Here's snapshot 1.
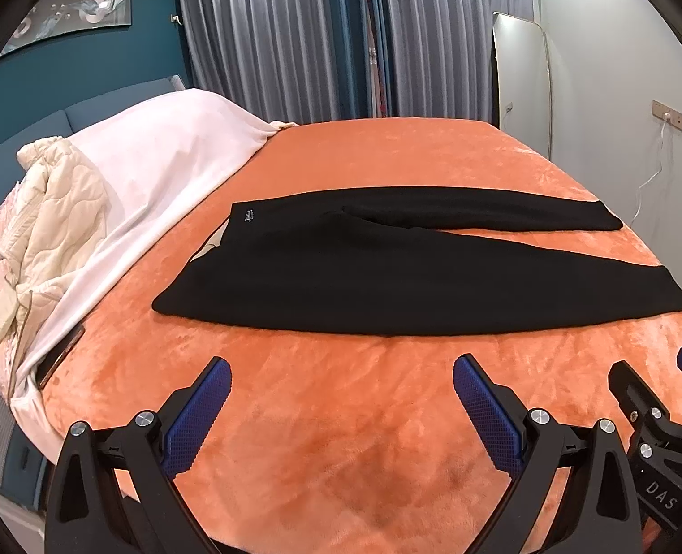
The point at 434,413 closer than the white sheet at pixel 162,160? Yep.
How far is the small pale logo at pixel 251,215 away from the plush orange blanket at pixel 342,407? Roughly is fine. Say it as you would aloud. Forty-six centimetres.
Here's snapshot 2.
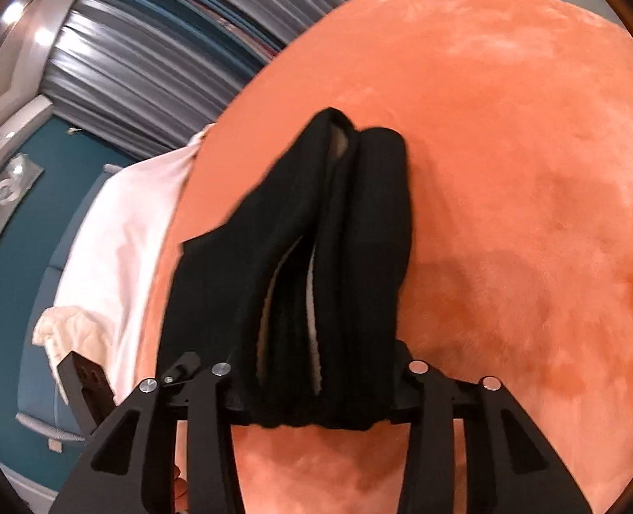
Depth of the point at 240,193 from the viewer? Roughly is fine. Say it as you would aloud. Thirty-nine centimetres.
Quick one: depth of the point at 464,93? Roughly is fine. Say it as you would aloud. Fifteen centimetres.
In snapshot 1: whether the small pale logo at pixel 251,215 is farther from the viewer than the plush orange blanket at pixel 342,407 Yep.
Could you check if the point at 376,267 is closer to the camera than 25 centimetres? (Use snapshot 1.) Nope.
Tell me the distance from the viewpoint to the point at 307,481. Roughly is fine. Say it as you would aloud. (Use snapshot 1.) Nineteen centimetres.
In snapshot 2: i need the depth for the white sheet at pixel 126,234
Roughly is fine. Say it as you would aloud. Seventy-four centimetres.
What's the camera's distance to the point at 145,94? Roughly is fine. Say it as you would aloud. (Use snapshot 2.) One hundred forty-two centimetres.
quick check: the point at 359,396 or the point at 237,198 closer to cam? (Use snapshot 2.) The point at 359,396.
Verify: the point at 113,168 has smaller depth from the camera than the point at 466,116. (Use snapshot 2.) Nope.
